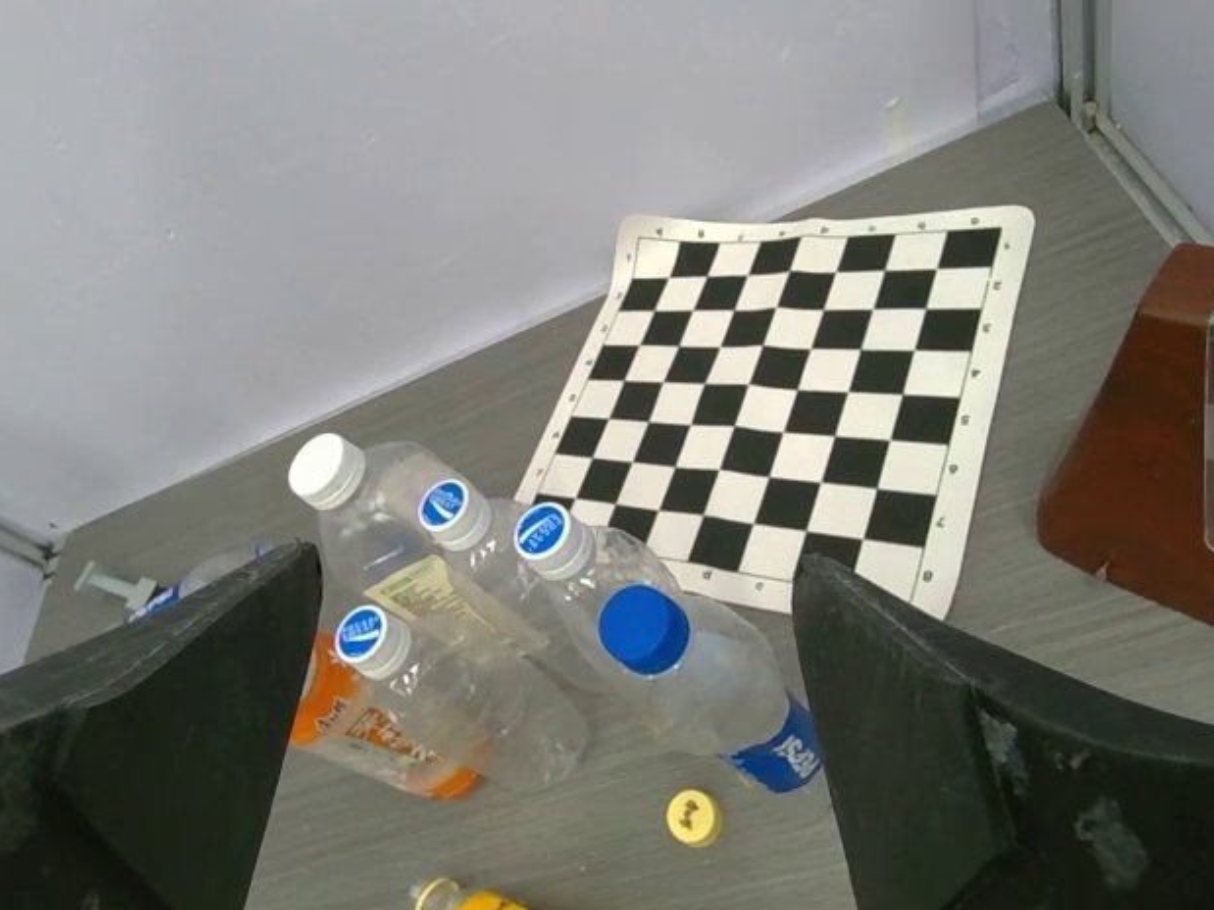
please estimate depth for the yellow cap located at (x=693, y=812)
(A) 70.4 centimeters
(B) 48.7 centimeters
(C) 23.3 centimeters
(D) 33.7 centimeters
B
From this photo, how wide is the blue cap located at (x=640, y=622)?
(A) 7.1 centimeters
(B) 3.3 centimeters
B
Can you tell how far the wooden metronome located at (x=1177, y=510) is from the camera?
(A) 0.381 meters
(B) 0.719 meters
A
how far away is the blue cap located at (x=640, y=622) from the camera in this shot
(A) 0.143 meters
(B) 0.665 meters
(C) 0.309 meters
C
